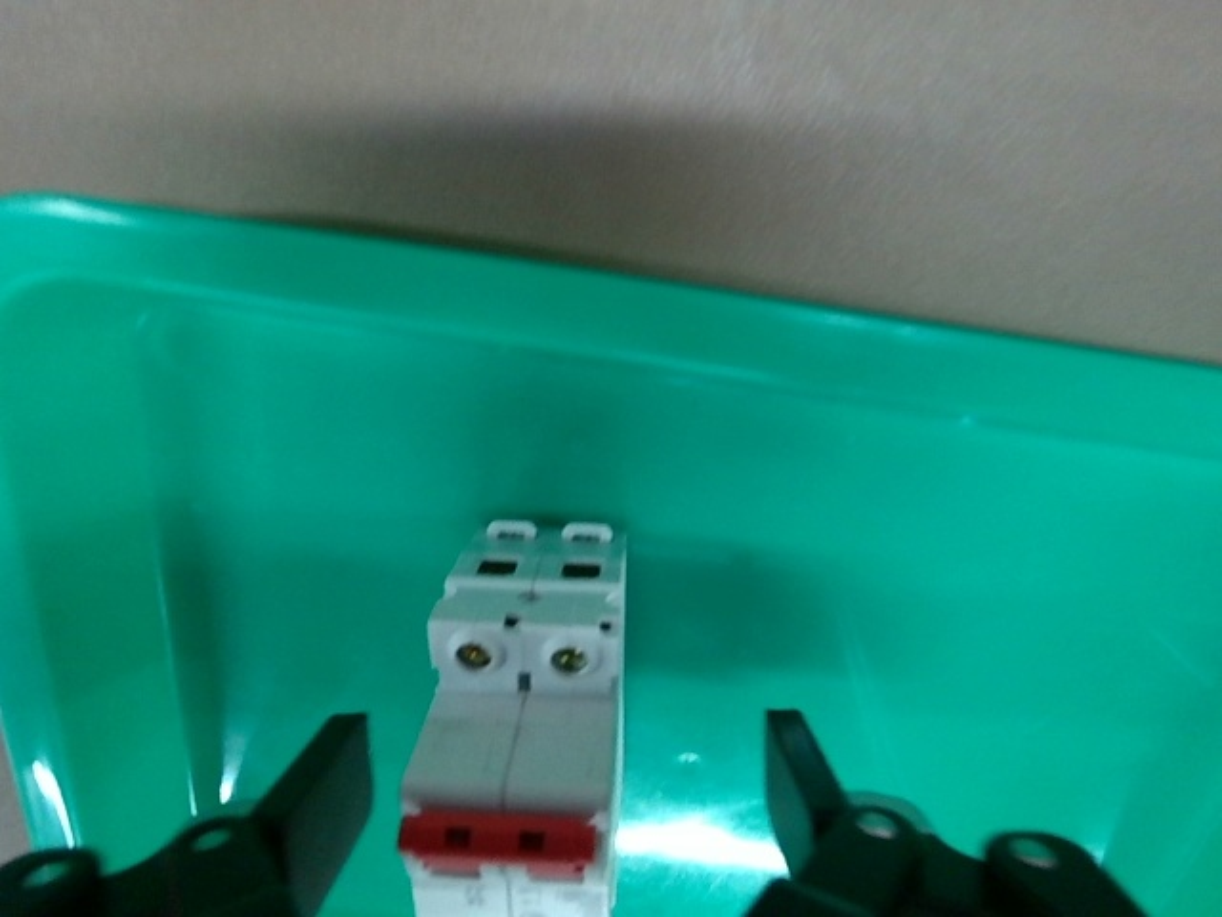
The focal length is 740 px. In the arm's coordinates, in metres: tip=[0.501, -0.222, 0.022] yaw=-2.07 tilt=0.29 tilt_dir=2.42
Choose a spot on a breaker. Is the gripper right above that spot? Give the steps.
Breaker: at (516, 768)
Going straight down, the gripper lands at: (566, 730)
Gap right in the image ≈ -0.003 m
Gap up in the image ≈ 0.021 m, ignoring height (the point only appears below the landing spot because of the viewpoint)
Image right, in the arm's axes = (cos(yaw), sin(yaw)) = (cos(-2.07), sin(-2.07)) = (-0.479, -0.878)
Image up, in the arm's axes = (-sin(yaw), cos(yaw)) = (0.878, -0.479)
Move = gap right × image right + gap up × image up = -0.003 × (-0.479, -0.878) + 0.021 × (0.878, -0.479) = (0.020, -0.007) m
Goal = tip + move = (0.501, -0.222) + (0.020, -0.007) = (0.521, -0.229) m
Distance to move = √(0.020² + (-0.007)²) = 0.021 m
Lined up (within 0.02 m)? 0.021 ≥ 0.02, so no
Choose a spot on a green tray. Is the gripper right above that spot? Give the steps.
Green tray: at (927, 535)
Going straight down, the gripper lands at: (566, 730)
Gap right in the image ≈ 0.082 m
Gap up in the image ≈ 0.036 m
Image right, in the arm's axes = (cos(yaw), sin(yaw)) = (cos(-2.07), sin(-2.07)) = (-0.479, -0.878)
Image up, in the arm's axes = (-sin(yaw), cos(yaw)) = (0.878, -0.479)
Move = gap right × image right + gap up × image up = 0.082 × (-0.479, -0.878) + 0.036 × (0.878, -0.479) = (-0.008, -0.089) m
Goal = tip + move = (0.501, -0.222) + (-0.008, -0.089) = (0.493, -0.311) m
Distance to move = √((-0.008)² + (-0.089)²) = 0.089 m
Lined up (within 0.02 m)? 0.089 ≥ 0.02, so no
